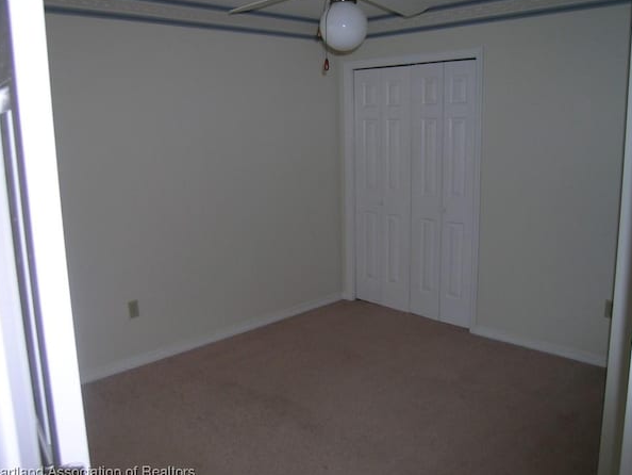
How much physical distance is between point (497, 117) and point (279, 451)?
2.65 meters

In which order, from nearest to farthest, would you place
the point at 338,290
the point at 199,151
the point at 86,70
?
the point at 86,70
the point at 199,151
the point at 338,290

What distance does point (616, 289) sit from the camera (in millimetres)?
1383

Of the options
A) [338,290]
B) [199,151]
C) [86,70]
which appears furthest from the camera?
[338,290]

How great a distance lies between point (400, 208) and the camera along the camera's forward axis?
15.0 feet

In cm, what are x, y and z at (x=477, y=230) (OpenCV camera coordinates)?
(122, -5, 407)

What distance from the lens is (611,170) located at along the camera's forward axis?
11.0 feet

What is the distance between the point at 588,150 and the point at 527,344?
143cm

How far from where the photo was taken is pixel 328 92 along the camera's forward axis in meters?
4.67

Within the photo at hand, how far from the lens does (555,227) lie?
3669mm

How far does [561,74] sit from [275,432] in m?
2.83

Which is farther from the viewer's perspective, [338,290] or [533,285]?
[338,290]

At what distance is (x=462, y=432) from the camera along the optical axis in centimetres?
289

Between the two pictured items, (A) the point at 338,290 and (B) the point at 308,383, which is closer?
(B) the point at 308,383

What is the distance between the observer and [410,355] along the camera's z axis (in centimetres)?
385

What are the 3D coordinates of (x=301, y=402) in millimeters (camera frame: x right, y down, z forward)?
(-86, 984, 3245)

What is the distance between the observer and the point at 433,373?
11.7 feet

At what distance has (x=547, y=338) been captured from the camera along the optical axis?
383 centimetres

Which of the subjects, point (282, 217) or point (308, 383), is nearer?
point (308, 383)

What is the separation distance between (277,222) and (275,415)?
178 cm

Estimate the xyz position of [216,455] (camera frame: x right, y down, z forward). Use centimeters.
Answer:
(-50, 110, 274)

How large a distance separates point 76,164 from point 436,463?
2662 millimetres

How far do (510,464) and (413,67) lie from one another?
9.66ft
